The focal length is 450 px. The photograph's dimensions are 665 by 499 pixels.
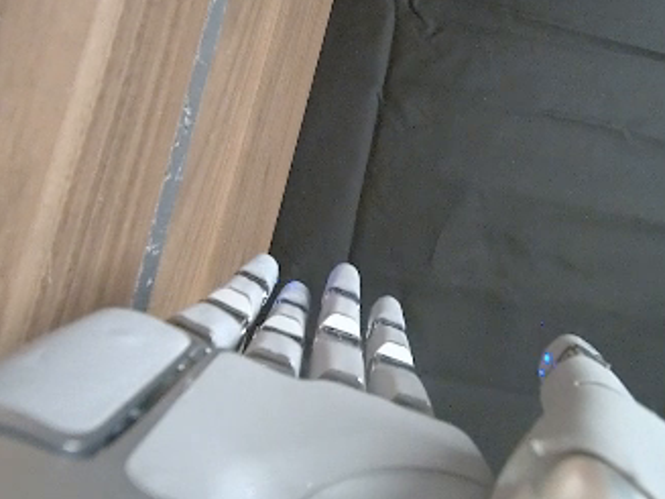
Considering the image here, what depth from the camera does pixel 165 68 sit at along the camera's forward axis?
21.6 cm

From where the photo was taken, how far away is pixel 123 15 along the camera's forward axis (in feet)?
0.59

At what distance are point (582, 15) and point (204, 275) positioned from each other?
1.537 feet

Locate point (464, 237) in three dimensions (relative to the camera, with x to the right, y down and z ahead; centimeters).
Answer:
(14.5, -1.2, 48.1)

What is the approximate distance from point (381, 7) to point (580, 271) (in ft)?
1.13

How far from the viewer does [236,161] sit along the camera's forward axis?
1.101 feet

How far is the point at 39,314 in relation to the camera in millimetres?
172

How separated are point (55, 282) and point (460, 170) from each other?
403 mm

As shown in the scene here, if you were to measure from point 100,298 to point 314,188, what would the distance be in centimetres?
31.7

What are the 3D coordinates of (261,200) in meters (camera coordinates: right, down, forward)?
(-0.063, -0.040, 0.425)

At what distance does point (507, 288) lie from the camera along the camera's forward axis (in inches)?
18.66

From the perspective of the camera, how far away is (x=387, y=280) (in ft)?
1.60

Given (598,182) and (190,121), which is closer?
(190,121)

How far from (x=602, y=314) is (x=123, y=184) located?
0.47m

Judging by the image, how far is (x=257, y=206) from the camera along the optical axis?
41.7 cm

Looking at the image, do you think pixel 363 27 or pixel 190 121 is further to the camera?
pixel 363 27

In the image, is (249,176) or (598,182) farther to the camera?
(598,182)

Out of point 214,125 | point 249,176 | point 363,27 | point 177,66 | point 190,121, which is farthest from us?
point 363,27

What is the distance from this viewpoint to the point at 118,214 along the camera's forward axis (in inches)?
8.12

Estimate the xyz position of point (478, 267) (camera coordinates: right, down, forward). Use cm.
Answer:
(16.1, 1.9, 47.8)

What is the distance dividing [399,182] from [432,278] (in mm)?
103

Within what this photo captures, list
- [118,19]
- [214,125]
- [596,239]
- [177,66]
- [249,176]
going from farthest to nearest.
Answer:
[596,239] → [249,176] → [214,125] → [177,66] → [118,19]

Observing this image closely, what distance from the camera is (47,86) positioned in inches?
6.02
